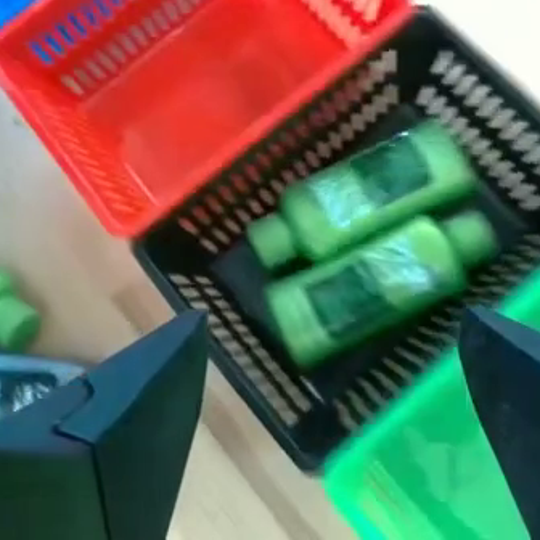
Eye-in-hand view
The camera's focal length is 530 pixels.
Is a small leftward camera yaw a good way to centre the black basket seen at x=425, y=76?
no
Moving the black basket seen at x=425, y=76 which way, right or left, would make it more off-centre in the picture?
right
